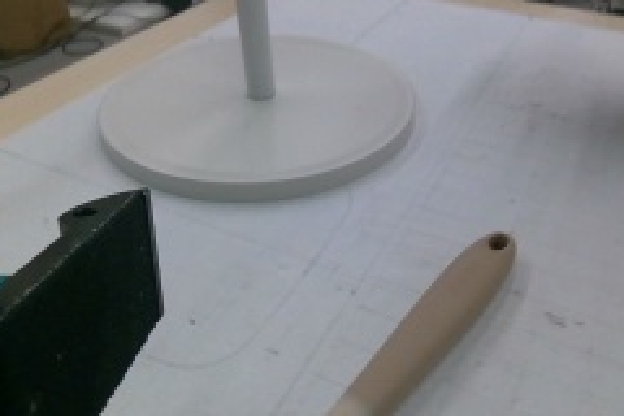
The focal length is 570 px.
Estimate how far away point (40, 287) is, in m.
0.063
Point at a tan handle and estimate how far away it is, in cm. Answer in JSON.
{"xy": [412, 354], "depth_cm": 21.3}
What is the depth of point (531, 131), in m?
0.375
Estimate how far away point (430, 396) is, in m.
0.214
